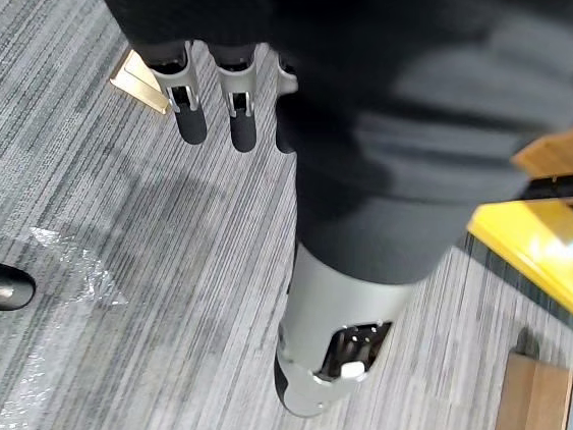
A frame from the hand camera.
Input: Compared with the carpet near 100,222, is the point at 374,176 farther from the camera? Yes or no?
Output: No
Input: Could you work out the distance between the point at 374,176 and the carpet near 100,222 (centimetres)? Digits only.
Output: 62.2
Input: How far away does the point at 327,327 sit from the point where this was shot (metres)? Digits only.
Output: 0.099
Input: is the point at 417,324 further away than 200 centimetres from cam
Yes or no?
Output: No
